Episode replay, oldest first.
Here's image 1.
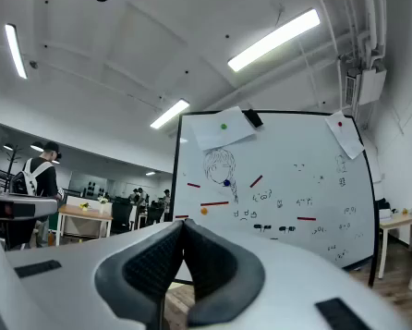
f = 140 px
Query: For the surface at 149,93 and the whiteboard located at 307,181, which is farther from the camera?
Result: surface at 149,93
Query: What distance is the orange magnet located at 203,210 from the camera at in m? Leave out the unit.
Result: 0.63
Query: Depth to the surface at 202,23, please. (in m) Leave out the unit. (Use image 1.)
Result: 1.55
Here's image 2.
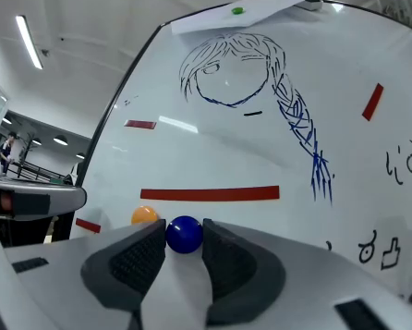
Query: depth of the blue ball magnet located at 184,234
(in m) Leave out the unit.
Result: 0.11
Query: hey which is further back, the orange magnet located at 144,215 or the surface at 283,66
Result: surface at 283,66
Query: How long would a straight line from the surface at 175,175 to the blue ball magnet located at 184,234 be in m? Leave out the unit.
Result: 0.05
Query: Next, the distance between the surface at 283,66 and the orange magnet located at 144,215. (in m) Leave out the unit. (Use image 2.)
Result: 0.23
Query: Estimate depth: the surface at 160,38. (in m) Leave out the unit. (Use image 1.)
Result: 1.72
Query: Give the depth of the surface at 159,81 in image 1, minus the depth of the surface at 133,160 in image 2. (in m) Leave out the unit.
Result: 2.50
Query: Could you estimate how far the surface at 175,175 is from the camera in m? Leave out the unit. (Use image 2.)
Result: 0.13
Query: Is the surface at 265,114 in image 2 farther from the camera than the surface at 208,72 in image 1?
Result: no
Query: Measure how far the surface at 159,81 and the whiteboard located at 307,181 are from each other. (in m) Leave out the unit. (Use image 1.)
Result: 3.18
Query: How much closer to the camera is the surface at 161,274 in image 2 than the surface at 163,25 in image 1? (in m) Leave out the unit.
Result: 1.41
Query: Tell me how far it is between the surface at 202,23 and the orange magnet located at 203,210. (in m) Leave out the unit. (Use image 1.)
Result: 2.54
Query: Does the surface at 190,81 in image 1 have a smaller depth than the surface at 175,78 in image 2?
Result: no
